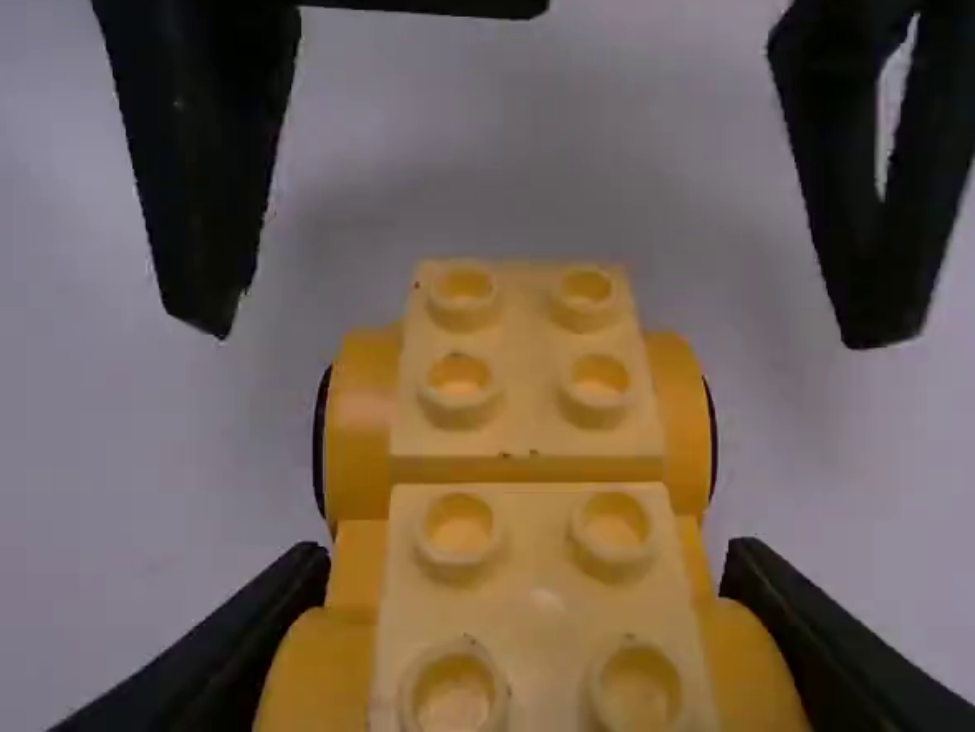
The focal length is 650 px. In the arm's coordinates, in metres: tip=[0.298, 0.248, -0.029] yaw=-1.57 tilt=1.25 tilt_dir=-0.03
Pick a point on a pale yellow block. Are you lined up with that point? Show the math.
Pale yellow block: pixel (502, 615)
Where the gripper would land if it went straight down: (536, 580)
Error right in the image: about -0.005 m
Error up in the image: about -0.015 m
Image right, in the arm's axes = (cos(yaw), sin(yaw)) = (cos(-1.57), sin(-1.57)) = (0.001, -1.000)
Image up, in the arm's axes = (-sin(yaw), cos(yaw)) = (1.000, 0.001)
Move = error right * image right + error up * image up = -0.005 * (0.001, -1.000) + (-0.015) * (1.000, 0.001) = (-0.015, 0.005) m
New position = tip + move = (0.298, 0.248) + (-0.015, 0.005) = (0.283, 0.253) m
Length of the move = sqrt((-0.015)^2 + 0.005^2) = 0.016 m
Lined up (within 0.02 m)? 0.016 < 0.02, so yes
